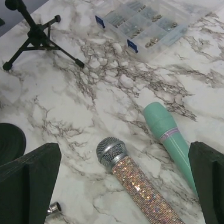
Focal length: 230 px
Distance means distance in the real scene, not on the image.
Give me the direct distance from the spot at [64, 118] to the spot at [12, 186]. Answer in a sentence.
The straight-line distance between the spot at [64, 118] and the spot at [12, 186] is 385 mm.
How far off is the spot at [58, 42] from whoever took this picture? Answer in a sentence.
The range from the camera to the spot at [58, 42] is 592 mm.
Depth reading at the spot at [134, 148]? Answer in a sentence.
Measured from the camera, the spot at [134, 148] is 411 mm away.
Estimate how far from the lens the spot at [12, 186] is. Answer in a sentence.
In this image, the depth of the spot at [12, 186] is roughly 94 mm.
